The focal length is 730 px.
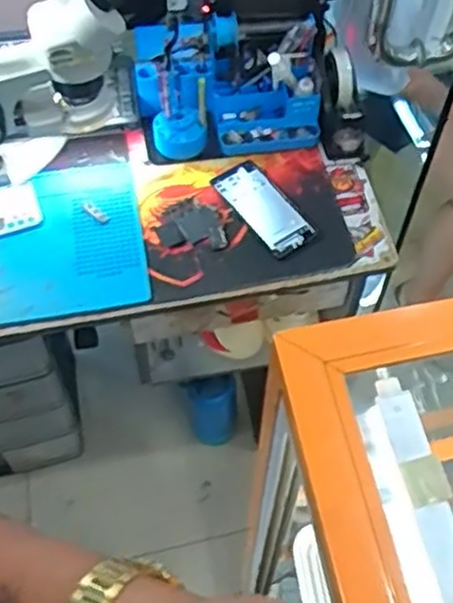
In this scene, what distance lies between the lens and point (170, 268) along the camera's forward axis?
0.944m

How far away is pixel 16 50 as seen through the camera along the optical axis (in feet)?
2.818

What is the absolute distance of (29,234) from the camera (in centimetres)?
96.0

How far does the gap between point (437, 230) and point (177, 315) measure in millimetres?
690

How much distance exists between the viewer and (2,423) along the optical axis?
4.345 ft

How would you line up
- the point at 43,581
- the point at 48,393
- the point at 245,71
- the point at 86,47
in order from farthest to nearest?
the point at 48,393 → the point at 245,71 → the point at 86,47 → the point at 43,581

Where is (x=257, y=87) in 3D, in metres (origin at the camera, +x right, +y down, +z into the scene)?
(0.044, -0.308, 1.019)

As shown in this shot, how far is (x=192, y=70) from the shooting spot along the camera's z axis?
102.6 centimetres

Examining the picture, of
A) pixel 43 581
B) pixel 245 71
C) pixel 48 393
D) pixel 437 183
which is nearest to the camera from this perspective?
pixel 43 581

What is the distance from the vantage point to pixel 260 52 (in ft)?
3.315

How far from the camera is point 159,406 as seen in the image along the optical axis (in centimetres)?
155.5

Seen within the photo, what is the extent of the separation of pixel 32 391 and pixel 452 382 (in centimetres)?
68.6

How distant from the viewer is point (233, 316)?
1032 millimetres

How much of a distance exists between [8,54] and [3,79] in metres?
0.035

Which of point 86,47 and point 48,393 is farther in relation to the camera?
point 48,393

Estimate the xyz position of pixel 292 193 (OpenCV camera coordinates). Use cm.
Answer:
(9.3, -15.3, 100.8)

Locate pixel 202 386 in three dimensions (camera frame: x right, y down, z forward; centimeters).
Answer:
(-4.0, 14.5, 130.0)

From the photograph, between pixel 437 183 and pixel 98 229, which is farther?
pixel 437 183

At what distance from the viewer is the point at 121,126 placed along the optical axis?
3.374 ft

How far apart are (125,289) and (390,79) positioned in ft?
1.571

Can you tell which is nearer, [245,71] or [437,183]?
[245,71]

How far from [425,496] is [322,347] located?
10.3 cm

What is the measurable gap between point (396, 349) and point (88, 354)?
47.27 inches
